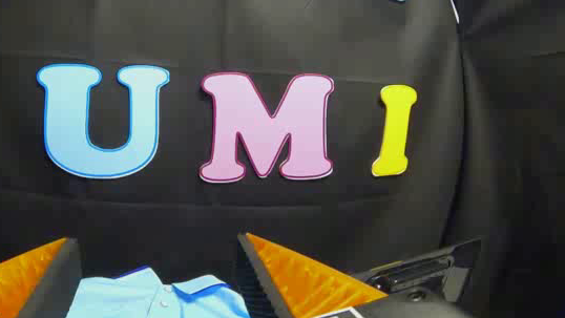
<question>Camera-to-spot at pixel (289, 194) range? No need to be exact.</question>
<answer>0.89 metres.</answer>
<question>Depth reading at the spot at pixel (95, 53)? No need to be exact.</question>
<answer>0.68 metres.</answer>
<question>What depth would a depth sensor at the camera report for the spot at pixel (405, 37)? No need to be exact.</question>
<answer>0.99 metres.</answer>
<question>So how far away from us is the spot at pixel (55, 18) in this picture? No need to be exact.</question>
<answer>0.63 metres.</answer>
